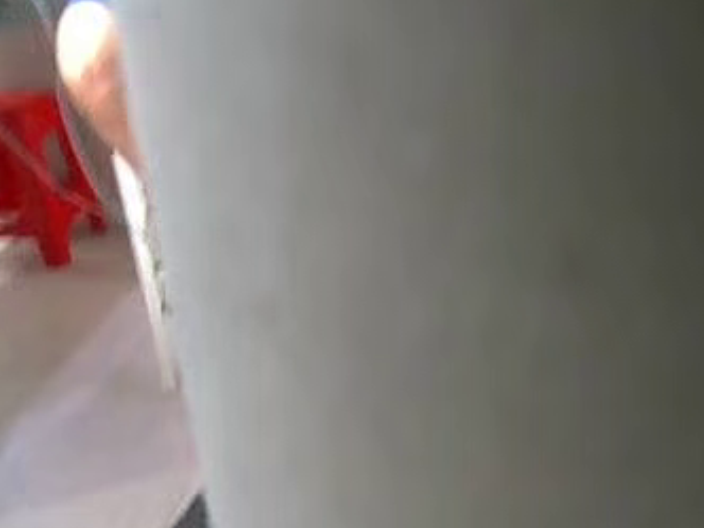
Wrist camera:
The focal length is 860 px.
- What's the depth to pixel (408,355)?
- Roughly 4.9 centimeters
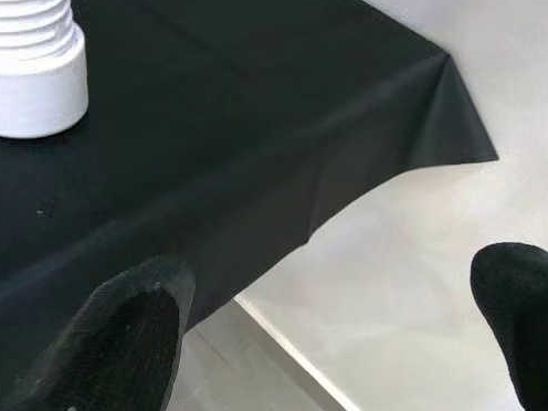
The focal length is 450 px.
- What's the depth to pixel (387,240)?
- Roughly 54.2 centimeters
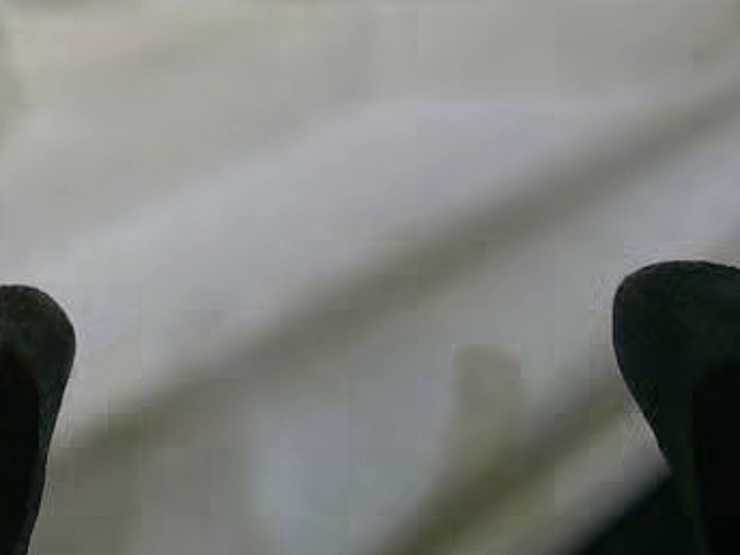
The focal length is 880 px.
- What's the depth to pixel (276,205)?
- Roughly 18.2 centimeters
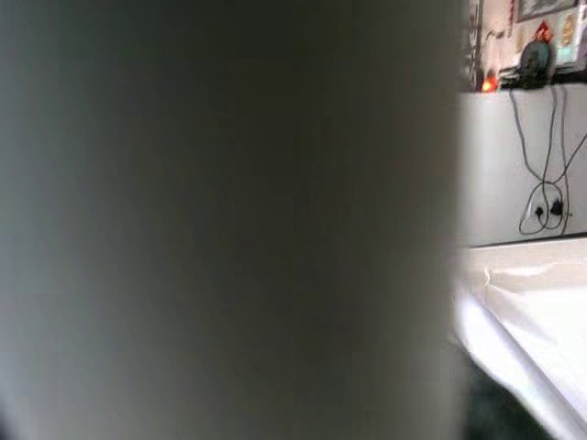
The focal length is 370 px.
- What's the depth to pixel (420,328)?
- Roughly 6.4 centimeters
